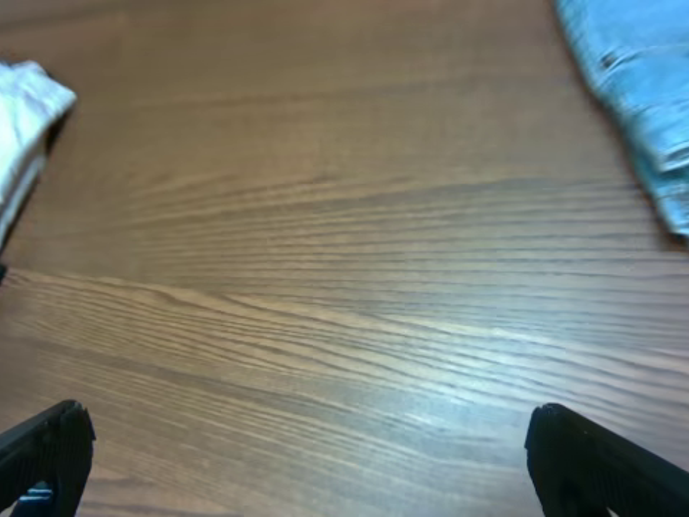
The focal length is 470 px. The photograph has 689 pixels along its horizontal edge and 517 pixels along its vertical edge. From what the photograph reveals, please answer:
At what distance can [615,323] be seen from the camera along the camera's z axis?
1.032ft

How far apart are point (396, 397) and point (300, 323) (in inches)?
3.73

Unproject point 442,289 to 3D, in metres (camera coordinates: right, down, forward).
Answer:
(0.073, 0.023, 0.354)

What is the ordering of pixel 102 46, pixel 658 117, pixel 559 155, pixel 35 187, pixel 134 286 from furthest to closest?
pixel 102 46 > pixel 35 187 > pixel 134 286 > pixel 559 155 > pixel 658 117

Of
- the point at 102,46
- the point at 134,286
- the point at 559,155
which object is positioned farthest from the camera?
the point at 102,46

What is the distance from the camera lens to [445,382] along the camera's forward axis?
331mm

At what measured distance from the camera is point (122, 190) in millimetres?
488

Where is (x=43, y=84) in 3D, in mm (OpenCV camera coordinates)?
(-379, -221, 555)

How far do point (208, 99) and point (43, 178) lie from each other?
0.23 metres

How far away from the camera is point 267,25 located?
50.7 cm

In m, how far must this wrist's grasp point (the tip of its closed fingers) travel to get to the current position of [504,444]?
0.26

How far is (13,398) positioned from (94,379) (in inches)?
3.98

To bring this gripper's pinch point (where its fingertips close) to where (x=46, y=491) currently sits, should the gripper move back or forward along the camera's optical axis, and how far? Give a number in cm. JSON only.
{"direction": "back", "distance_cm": 1.7}

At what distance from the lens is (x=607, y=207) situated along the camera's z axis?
0.34 meters

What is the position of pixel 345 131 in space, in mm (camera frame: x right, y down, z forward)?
(0, -117, 429)

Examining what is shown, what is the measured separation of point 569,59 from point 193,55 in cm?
39.2

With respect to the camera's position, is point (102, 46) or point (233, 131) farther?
point (102, 46)

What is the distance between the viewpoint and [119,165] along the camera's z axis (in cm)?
50.2

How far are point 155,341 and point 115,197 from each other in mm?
179

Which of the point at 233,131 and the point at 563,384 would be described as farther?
the point at 233,131

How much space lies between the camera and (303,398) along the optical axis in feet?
1.17

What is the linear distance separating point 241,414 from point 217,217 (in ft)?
0.60

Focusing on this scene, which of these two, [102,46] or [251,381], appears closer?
[251,381]

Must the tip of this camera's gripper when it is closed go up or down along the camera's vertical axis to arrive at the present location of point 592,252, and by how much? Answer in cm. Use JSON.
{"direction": "up", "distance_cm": 3.9}

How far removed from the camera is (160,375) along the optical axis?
398mm

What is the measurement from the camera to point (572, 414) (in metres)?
0.09

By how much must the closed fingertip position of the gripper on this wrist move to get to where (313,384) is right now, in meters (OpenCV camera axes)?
(-0.017, 0.062, 0.263)
